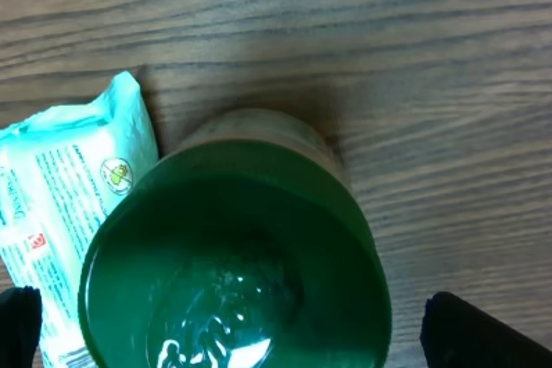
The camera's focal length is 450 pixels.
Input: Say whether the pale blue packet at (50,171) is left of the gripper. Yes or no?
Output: yes
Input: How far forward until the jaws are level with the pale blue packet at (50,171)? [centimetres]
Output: 6.5 centimetres
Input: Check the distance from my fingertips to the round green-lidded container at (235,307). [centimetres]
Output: 0.3 centimetres
